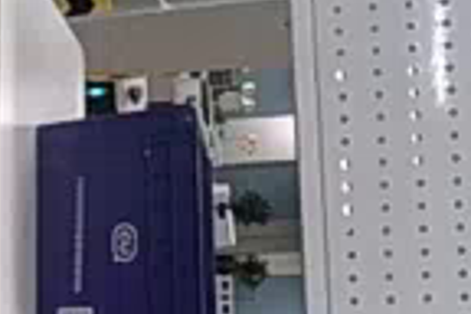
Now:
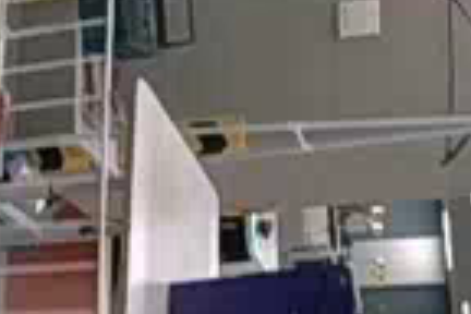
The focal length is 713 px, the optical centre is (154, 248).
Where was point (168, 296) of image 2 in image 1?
[36, 137]
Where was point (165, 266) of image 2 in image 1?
[32, 110]
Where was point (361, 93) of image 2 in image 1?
out of view
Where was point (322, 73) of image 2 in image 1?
out of view
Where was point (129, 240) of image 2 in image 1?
out of view
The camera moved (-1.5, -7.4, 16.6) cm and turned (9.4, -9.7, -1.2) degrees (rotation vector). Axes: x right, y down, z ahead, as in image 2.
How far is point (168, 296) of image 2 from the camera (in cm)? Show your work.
Same point in image 1: (36, 137)
Lens distortion: small
Corrected for the turn = (36, 137) rotated by (-9.4, 9.7, 1.2) degrees = (160, 255)
Disparity in y = 255 - 296 = -41 px
Pixels from centre = 255 - 248 = 7 px
Depth = (focal length × move down - pixels from centre × move ahead) / disparity = (713 × (-7.4) - 7 × 16.6) / (-41) = (-5276.2 - 116.2) / (-41) = -5392.4 / (-41) = 131.5 cm
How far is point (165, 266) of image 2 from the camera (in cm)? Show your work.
Same point in image 1: (32, 110)
Lens distortion: small
Corrected for the turn = (32, 110) rotated by (-9.4, 9.7, 1.2) degrees = (157, 229)
Disparity in y = 229 - 266 = -37 px
Pixels from centre = 229 - 248 = -19 px
Depth = (focal length × move down - pixels from centre × move ahead) / disparity = (713 × (-7.4) - (-19) × 16.6) / (-37) = (-5276.2 - (-315.4)) / (-37) = -4960.8 / (-37) = 134.1 cm
